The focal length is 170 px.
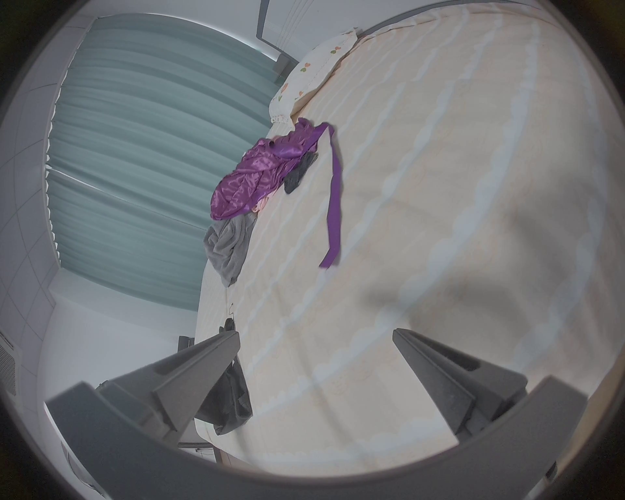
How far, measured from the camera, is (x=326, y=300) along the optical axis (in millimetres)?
164

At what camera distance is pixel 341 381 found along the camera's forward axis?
0.389 feet

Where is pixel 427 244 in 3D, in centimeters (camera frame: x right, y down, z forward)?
(7.9, -0.4, 10.2)

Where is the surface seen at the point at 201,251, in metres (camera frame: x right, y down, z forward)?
(-1.305, 0.010, 1.758)

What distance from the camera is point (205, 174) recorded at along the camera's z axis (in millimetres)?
1294

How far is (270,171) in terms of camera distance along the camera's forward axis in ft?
1.211

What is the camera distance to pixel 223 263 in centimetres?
41.4

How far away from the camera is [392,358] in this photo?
97mm

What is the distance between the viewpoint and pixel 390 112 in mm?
160

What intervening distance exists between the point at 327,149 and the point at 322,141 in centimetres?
4.4

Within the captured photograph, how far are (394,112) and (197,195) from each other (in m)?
1.750

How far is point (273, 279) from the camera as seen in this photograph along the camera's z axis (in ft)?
0.860

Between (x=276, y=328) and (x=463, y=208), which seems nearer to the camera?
(x=463, y=208)

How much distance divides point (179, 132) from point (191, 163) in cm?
28.9

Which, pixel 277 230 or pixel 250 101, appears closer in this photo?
pixel 277 230

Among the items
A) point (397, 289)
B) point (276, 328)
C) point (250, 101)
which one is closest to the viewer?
point (397, 289)

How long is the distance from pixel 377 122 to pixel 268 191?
29.4 centimetres

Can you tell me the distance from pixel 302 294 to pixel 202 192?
5.535 feet

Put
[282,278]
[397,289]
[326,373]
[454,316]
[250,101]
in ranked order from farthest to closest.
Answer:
[250,101] > [282,278] > [326,373] > [397,289] > [454,316]

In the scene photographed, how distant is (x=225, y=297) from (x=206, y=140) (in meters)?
1.384

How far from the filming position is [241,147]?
4.153 ft

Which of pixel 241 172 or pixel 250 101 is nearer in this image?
pixel 241 172

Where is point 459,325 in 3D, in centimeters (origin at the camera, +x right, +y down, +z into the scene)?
(8.4, 4.3, 7.2)
